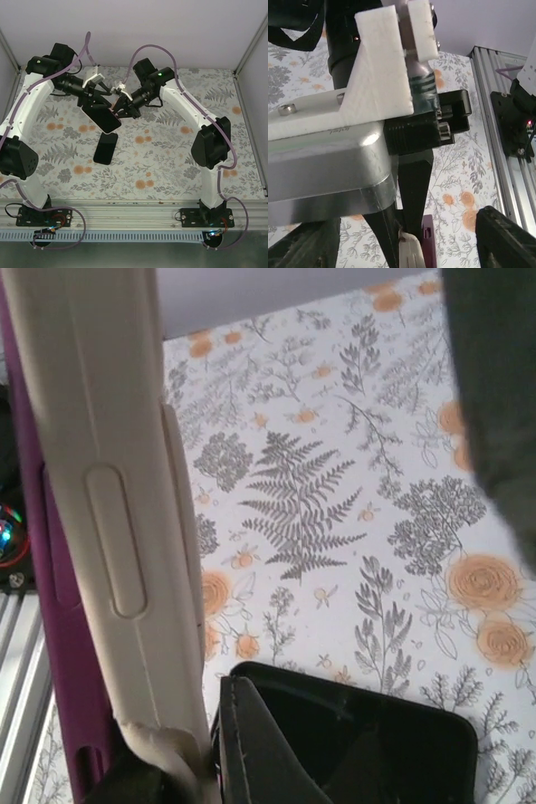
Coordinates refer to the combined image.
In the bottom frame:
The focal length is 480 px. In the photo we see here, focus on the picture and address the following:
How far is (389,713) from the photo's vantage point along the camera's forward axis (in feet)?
0.976

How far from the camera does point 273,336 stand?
529 millimetres

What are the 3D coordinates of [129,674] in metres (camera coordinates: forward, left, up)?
(0.060, 0.018, -0.018)

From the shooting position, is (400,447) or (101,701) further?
(400,447)

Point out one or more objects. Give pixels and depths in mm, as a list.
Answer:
- cream phone case (99, 525): 53 mm

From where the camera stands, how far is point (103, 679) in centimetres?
6.3

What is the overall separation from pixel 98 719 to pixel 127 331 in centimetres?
5.1

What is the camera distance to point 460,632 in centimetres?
32.3

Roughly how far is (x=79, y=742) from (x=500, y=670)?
0.972 feet

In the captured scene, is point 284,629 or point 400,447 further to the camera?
point 400,447

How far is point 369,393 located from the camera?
44.9cm

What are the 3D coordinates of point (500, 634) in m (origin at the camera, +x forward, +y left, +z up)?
(0.317, -0.140, -0.061)

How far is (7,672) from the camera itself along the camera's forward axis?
387mm

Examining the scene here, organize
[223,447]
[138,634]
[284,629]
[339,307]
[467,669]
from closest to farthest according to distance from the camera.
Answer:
[138,634]
[467,669]
[284,629]
[223,447]
[339,307]

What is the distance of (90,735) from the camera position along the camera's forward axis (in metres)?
0.065

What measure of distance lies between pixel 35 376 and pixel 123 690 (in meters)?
0.040

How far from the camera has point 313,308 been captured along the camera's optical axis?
53.4cm
